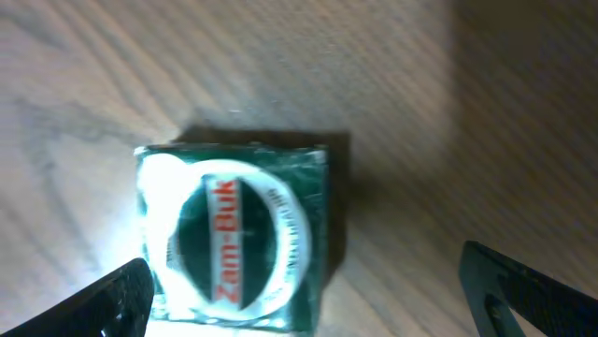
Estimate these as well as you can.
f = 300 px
For a straight-on approach to the green packet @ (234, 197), shift the end effector 2 cm left and 2 cm up.
The depth at the green packet is 10 cm.
